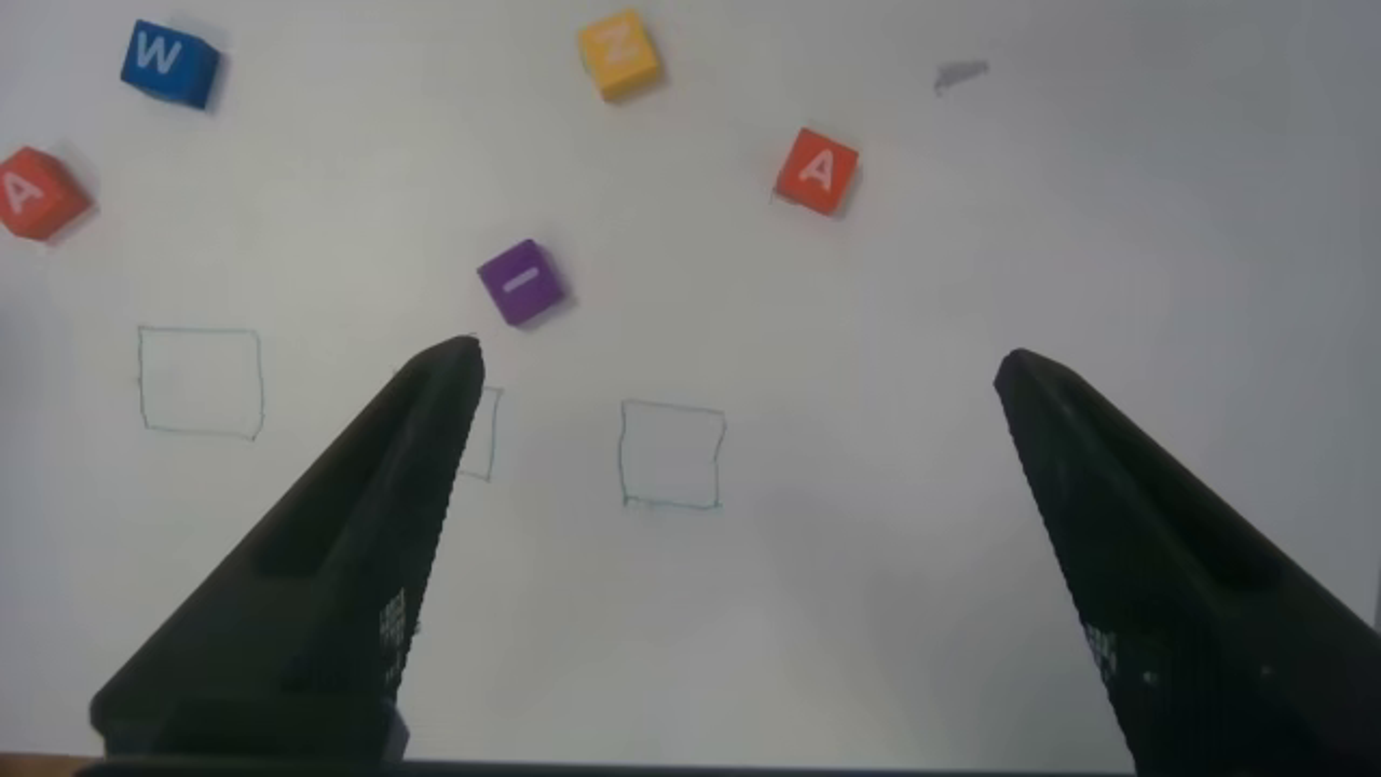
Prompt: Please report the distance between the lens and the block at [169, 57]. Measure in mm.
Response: 316 millimetres

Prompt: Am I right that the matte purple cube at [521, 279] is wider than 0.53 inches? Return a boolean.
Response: True

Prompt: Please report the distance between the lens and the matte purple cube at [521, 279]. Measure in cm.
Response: 32.1 centimetres

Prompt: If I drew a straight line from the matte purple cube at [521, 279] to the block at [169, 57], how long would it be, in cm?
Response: 18.9 centimetres

